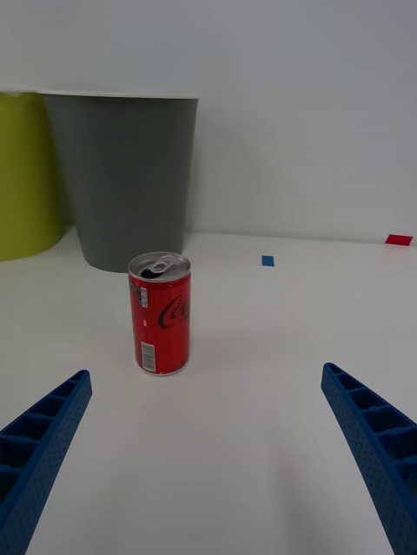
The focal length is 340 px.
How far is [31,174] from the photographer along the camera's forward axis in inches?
19.25

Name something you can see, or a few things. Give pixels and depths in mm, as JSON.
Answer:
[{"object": "gray bin", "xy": [122, 177], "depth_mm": 418}, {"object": "can", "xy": [161, 312], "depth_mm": 278}]

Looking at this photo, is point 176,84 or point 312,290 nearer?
point 312,290

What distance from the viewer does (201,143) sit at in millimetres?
570

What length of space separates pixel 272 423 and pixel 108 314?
0.734 ft

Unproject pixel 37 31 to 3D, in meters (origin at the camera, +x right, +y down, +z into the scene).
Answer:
(-0.250, -0.373, 0.506)

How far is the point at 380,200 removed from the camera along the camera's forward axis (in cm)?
59.8

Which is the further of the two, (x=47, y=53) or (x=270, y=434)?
(x=47, y=53)

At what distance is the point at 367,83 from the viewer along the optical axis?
50.9 cm

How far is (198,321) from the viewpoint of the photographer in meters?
0.397

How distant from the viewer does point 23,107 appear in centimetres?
43.8

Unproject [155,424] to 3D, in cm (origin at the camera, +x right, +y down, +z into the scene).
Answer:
(-3.9, 11.5, 27.1)

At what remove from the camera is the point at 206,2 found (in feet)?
1.555

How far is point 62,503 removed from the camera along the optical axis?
21.6 cm

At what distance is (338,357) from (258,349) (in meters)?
0.082

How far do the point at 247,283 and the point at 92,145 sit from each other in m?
0.263

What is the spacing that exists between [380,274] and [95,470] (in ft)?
1.547
